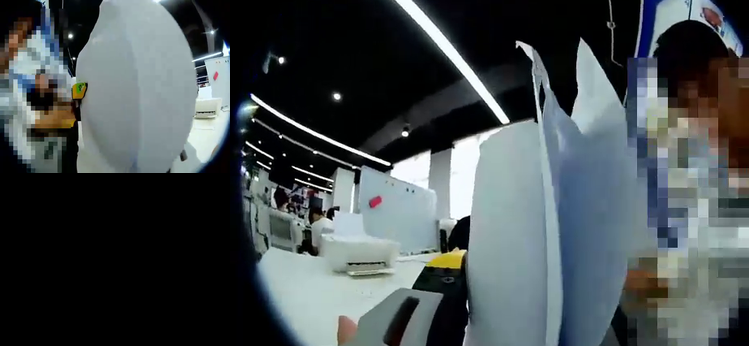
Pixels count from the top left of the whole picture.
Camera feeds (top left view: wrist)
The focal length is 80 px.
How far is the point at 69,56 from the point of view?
120.72 inches
